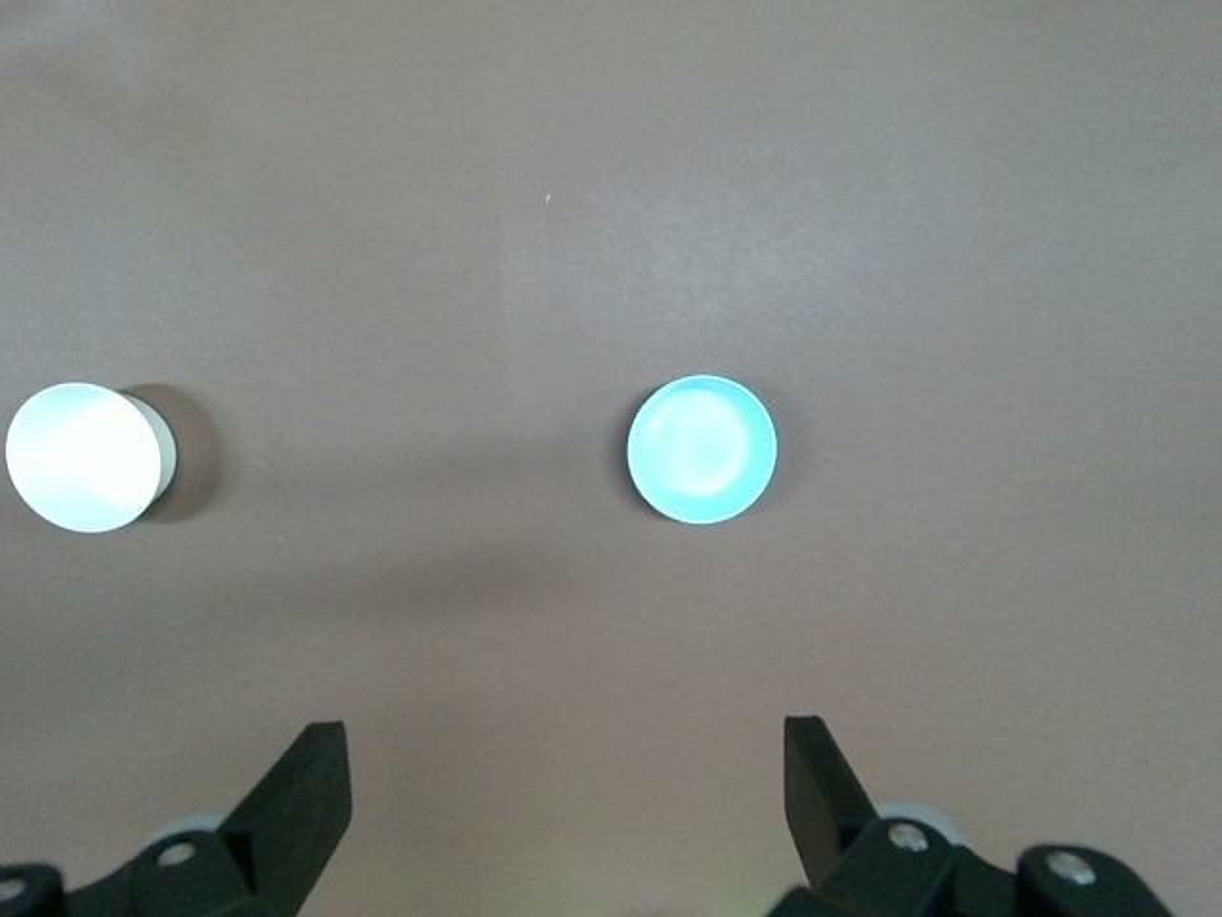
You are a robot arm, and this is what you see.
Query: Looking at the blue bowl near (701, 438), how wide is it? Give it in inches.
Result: 4.7 in
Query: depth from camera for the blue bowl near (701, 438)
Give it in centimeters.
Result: 61.8 cm
